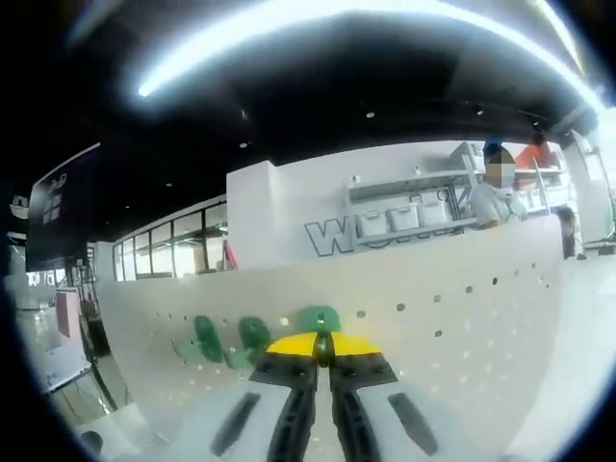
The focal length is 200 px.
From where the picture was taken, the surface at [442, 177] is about 1.9 metres away.
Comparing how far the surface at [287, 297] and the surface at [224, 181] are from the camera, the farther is the surface at [224, 181].
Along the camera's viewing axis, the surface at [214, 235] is 3.5 metres out.
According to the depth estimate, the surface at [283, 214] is 2.7 metres from the camera.
